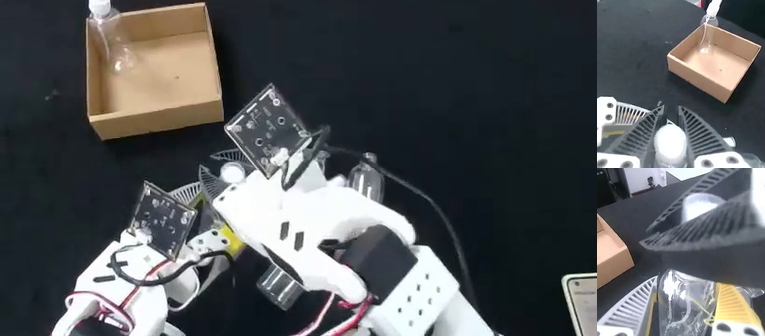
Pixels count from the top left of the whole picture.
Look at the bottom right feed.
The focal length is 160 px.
Q1. Along the viewing direction, how far away is the point at (642, 267)?
A1. 327 mm.

Q2. Give me the difference in range between the point at (647, 183) and the point at (744, 316), the first being farther.
A2. by 1740 mm

Q3. Let me know the depth of the point at (618, 255).
A3. 290 mm, roughly.

Q4. Compute the depth of the point at (610, 223) in camera coordinates.
A4. Close to 440 mm.

Q5. How far do you reckon the point at (744, 316) is from the point at (642, 267)?
A5. Close to 269 mm.

Q6. How far is the point at (641, 235) from where the picture was taken?
A6. I'd estimate 397 mm.

Q7. From the camera, how far is the point at (626, 323)?
A7. I'd say 76 mm.

